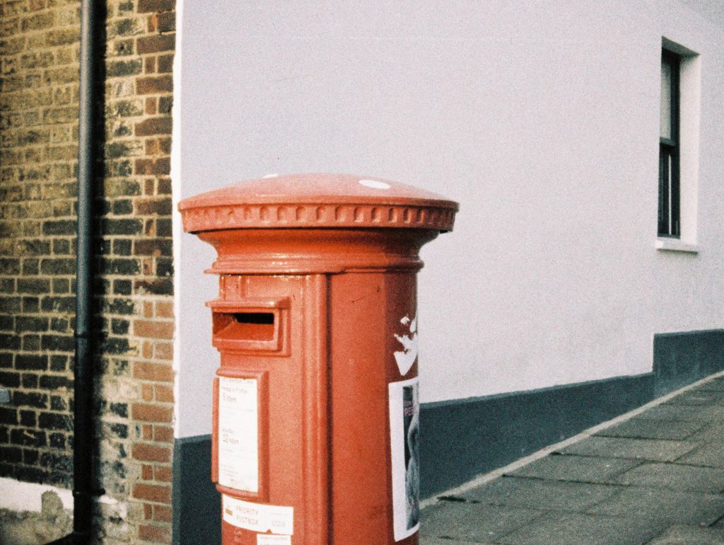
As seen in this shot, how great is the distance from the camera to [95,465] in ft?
15.5

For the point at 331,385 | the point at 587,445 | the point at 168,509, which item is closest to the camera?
the point at 331,385

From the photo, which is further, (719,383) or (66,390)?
(719,383)

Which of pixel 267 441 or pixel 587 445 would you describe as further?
pixel 587 445

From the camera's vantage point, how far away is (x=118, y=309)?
465cm

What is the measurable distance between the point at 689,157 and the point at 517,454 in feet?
13.0

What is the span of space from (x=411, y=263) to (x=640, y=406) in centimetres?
539

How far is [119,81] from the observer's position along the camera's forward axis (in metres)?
4.64

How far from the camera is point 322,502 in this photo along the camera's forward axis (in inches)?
99.8

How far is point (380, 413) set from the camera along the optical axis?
2596 mm

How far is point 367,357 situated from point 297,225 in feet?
1.35

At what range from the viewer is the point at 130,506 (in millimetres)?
4566

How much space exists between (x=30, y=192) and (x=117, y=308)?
0.91m

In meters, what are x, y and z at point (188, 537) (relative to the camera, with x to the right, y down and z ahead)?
(-0.80, 1.22, 4.38)

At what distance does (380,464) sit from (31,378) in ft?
9.87

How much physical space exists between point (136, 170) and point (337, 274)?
7.63ft

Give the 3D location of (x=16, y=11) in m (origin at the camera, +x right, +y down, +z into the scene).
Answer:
(-1.87, -1.41, 5.14)

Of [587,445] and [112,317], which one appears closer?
[112,317]

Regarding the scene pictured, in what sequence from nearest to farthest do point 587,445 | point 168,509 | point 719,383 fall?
point 168,509
point 587,445
point 719,383

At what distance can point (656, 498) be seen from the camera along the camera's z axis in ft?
17.2

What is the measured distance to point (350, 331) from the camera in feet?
8.35

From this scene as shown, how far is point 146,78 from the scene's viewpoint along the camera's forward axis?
4531 mm

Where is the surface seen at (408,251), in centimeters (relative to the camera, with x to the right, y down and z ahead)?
(13, -6, 268)
